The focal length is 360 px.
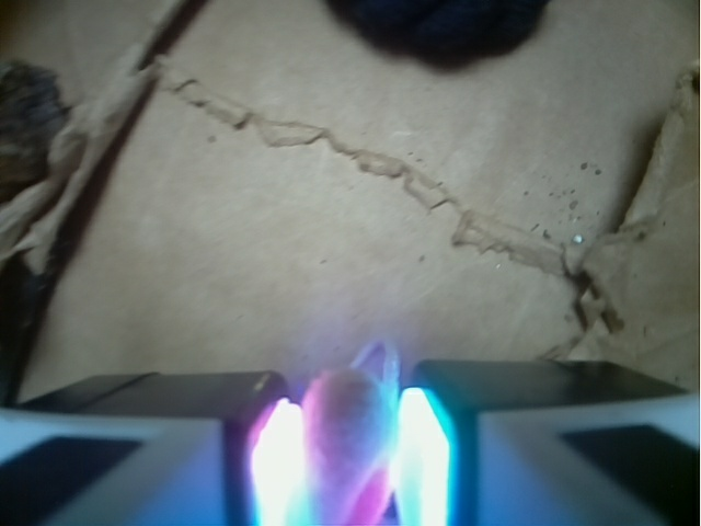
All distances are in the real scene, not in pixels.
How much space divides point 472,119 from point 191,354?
7.6 cm

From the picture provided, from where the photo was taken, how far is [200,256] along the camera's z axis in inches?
3.05

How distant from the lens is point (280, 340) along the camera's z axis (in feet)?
0.25

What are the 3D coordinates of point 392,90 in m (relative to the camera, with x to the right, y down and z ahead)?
(0.012, -0.037, 0.074)

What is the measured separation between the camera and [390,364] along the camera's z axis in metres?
0.07

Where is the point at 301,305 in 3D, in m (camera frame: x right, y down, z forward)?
(-0.007, 0.008, 0.075)

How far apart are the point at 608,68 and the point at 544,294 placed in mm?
48

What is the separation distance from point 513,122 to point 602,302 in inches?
1.52

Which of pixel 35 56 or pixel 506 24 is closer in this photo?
pixel 506 24

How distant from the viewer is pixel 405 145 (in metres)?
0.07

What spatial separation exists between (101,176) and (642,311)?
0.12m

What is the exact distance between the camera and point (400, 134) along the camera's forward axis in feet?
0.24

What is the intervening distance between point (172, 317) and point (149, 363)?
0.01 metres

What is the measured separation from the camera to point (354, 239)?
2.92 inches

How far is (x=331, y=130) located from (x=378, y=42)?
0.02 meters

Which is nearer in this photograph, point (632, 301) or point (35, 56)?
point (632, 301)

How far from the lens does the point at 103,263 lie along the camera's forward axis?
0.260 feet

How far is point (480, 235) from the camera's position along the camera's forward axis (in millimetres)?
70

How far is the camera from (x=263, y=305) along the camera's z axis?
0.08 meters

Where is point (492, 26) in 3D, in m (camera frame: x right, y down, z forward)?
(0.030, -0.045, 0.064)
